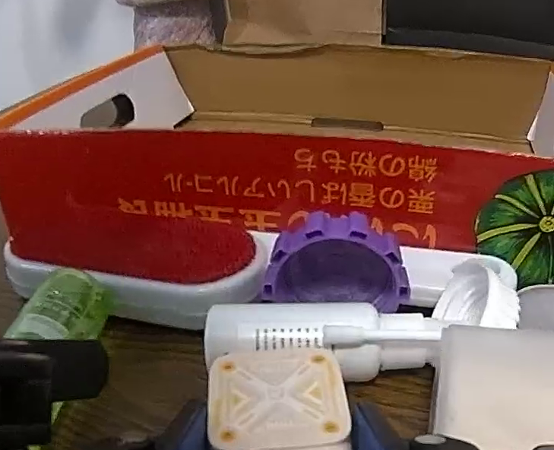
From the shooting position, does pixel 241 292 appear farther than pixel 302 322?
Yes

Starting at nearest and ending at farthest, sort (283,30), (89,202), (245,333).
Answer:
(245,333) < (89,202) < (283,30)

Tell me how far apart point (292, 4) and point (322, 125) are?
24.7 centimetres

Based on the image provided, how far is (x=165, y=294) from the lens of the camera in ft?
0.735

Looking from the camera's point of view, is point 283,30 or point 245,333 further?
point 283,30

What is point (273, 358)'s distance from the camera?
14.6cm

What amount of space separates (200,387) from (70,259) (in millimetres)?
86

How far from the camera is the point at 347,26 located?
608 millimetres

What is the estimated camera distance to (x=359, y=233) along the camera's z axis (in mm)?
201

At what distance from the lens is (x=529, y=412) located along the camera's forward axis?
0.137 meters

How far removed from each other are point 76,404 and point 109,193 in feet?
0.375

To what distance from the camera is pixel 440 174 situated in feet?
0.739

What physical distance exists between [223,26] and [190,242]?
21.51 inches

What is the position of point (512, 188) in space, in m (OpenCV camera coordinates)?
(0.096, -0.017, 0.219)

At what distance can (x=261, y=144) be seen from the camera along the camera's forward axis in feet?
0.791

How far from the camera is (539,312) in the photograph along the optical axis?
20.2 cm

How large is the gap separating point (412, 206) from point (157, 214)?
0.394 ft

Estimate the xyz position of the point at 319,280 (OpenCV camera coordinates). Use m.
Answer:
(0.016, 0.020, 0.210)

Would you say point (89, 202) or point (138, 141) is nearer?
point (138, 141)

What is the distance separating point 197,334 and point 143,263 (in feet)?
0.125

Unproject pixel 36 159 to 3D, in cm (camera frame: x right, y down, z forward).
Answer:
(-12.6, -3.7, 27.9)

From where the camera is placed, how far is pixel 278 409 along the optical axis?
0.131 metres

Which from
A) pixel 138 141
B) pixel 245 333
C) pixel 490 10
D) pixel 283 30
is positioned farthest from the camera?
pixel 283 30
